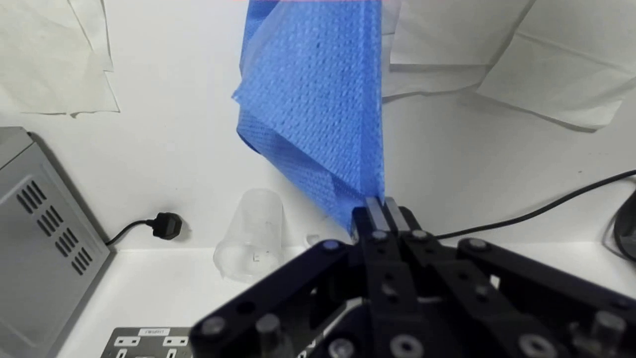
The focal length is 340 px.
Is the translucent cup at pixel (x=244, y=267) sitting left or right of the cloth at pixel (x=562, y=75) in the photo?
=> left
Is the translucent cup narrow enough to fit in a gripper that opens to 3.9cm?
=> No
Starting from the cloth at pixel (x=562, y=75), which way in the image do you go to reach the translucent cup: up or down?
=> down
